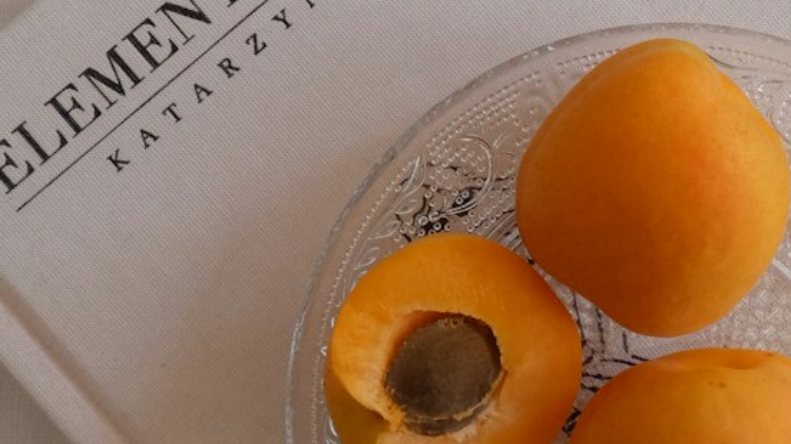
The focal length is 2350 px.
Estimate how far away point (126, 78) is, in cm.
49.0
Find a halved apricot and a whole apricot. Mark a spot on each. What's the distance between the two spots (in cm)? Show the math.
Halved apricot: pixel (450, 367), depth ≈ 42.6 cm
Whole apricot: pixel (657, 189), depth ≈ 42.3 cm
Offset in the image plane ≈ 5.0 cm
Depth offset = 42.6 - 42.3 = 0.3 cm
Straight-line distance = √(offset in the image plane² + depth offset²) = √(5.0² + 0.3²) = 5.0 cm
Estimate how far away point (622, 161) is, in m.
0.424
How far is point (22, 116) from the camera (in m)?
0.489
